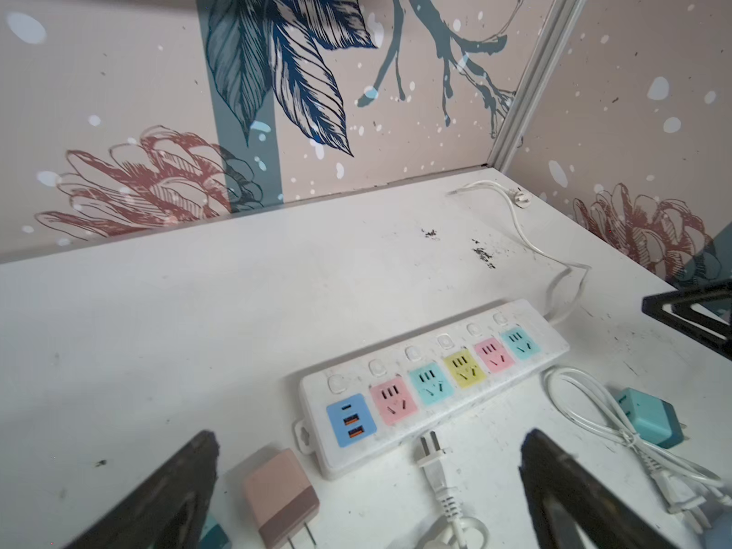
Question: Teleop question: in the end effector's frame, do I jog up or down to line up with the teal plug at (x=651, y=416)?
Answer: Down

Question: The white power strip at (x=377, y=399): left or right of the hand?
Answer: Right

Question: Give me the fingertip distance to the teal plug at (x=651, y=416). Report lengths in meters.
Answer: 0.375m

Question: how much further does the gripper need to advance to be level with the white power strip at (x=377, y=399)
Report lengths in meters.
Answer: 0.135m

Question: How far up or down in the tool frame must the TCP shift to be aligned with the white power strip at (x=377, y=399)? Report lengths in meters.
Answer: Down: 0.133m

